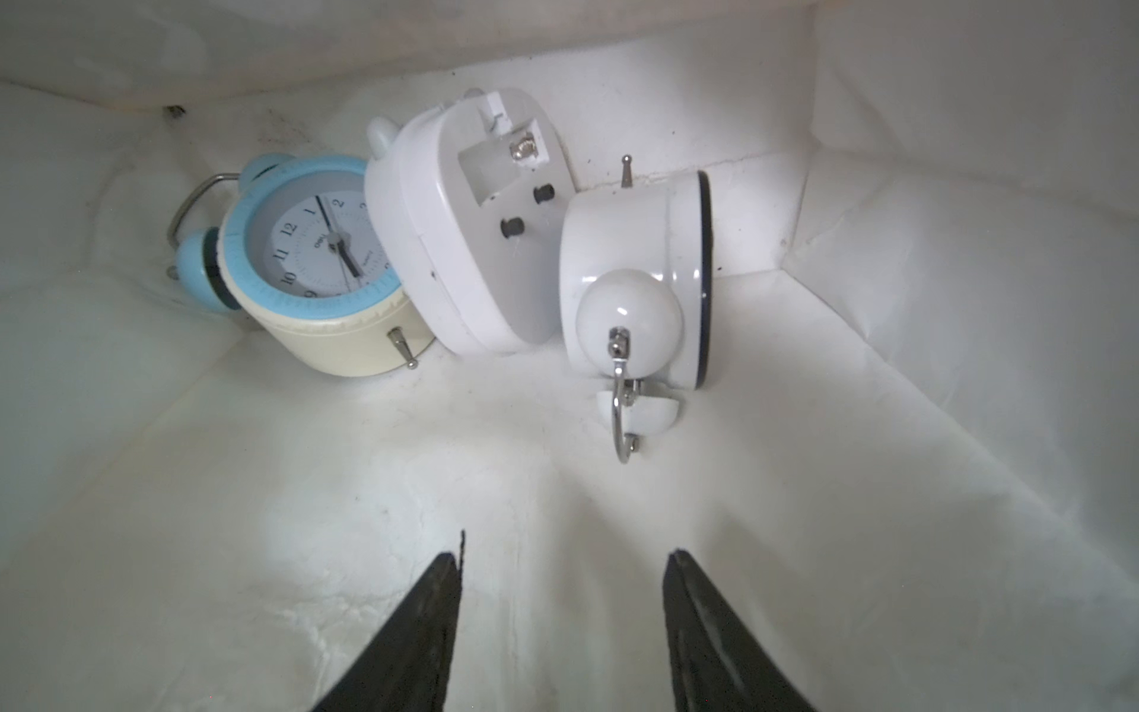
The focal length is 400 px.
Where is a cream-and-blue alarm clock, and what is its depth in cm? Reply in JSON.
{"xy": [294, 263], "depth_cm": 16.6}
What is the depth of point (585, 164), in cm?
17.5
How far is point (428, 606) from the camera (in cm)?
7.6
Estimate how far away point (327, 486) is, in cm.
15.5
